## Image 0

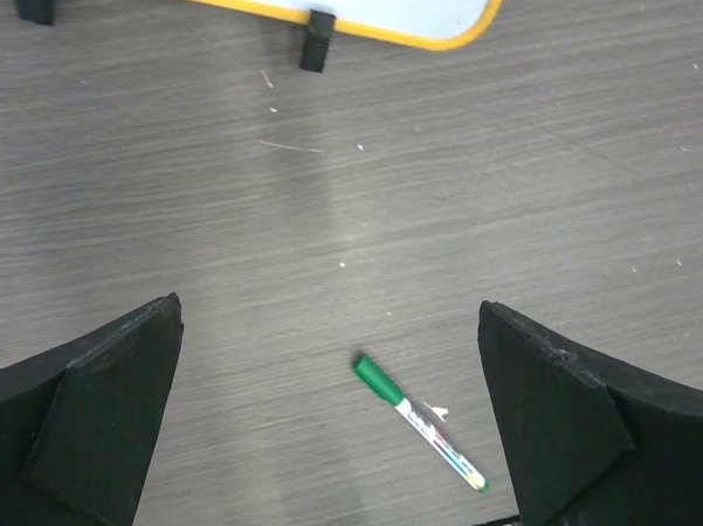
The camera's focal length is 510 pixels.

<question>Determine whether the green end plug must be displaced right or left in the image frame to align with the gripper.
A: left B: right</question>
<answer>A</answer>
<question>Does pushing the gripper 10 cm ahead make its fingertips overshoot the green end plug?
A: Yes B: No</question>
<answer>A</answer>
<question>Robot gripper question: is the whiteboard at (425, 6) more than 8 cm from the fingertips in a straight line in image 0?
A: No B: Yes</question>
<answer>B</answer>
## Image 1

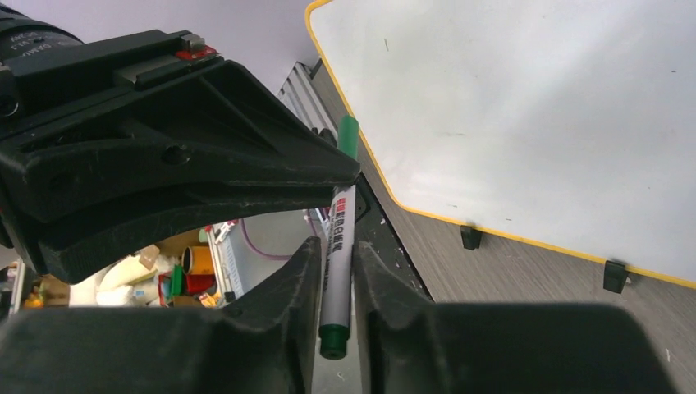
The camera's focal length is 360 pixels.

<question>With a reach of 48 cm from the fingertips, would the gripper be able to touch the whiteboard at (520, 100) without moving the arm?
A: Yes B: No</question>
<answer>A</answer>
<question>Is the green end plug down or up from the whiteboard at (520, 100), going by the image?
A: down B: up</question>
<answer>A</answer>
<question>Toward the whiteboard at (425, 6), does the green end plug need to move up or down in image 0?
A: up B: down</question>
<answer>A</answer>
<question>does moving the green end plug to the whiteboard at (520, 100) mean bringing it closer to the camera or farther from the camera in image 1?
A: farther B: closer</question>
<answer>A</answer>
